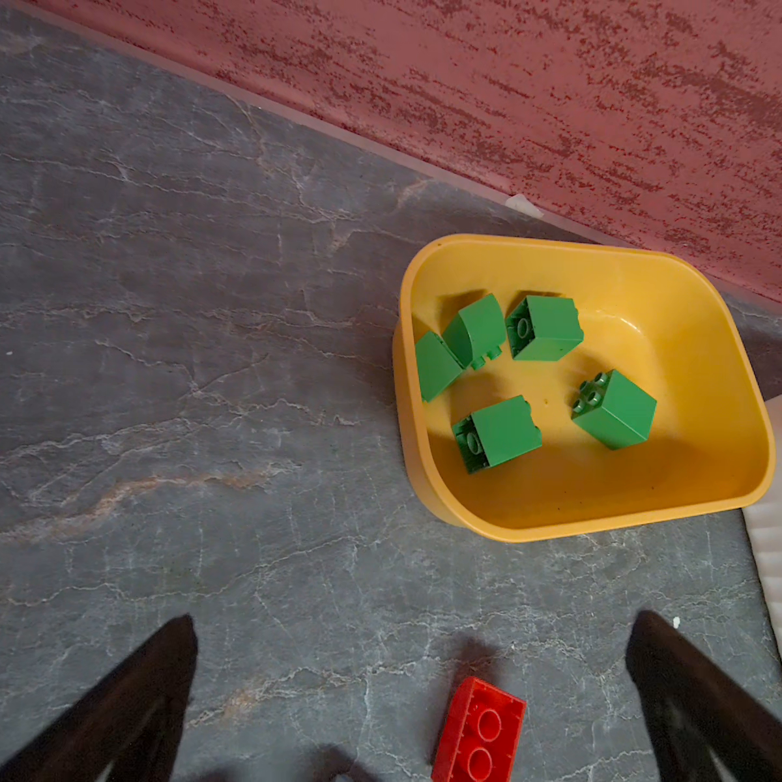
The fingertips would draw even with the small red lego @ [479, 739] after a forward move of 63 mm.
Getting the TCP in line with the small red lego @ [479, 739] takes 36 mm to the right and 161 mm down.
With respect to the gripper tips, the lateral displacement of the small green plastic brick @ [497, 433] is 53 mm to the right.
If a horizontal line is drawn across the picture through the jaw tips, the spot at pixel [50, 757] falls below it.
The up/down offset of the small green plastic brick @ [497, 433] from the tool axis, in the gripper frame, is 51 mm down.
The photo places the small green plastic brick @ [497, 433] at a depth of 260 mm.
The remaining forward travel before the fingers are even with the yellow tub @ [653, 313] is 268 mm.
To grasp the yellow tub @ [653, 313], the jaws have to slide right.
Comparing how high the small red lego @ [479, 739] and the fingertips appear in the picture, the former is lower.
